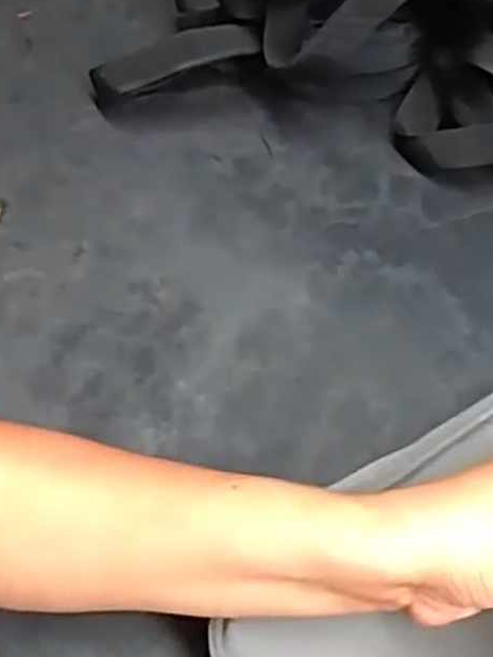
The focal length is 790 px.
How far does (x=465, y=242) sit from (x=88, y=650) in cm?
33.0

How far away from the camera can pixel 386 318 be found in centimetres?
49.7

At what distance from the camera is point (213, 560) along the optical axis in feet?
1.05

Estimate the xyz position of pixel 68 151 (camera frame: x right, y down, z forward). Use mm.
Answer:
(-129, -128, 556)

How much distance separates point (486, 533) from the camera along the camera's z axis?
0.30 m

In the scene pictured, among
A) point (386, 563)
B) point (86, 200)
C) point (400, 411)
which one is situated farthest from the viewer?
point (86, 200)

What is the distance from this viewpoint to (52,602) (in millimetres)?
347

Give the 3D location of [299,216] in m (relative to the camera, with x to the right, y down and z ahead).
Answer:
(0.036, -0.076, 0.531)

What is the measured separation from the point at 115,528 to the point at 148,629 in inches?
4.77

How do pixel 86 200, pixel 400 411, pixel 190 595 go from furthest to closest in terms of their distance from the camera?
pixel 86 200
pixel 400 411
pixel 190 595

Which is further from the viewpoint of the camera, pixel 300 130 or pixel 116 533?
pixel 300 130

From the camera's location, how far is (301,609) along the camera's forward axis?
0.33m

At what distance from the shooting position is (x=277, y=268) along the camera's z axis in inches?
20.08

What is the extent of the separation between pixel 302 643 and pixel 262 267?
0.767 feet

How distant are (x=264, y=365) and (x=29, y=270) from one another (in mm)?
166

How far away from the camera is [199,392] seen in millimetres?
477

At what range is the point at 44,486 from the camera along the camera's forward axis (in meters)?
0.33

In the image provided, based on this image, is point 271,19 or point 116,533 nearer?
point 116,533

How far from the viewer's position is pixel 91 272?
50.8cm

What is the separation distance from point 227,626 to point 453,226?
300mm

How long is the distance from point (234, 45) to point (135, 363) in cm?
22.4

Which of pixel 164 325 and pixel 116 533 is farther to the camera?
pixel 164 325

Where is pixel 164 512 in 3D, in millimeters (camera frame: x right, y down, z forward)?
(-33, 73, 325)
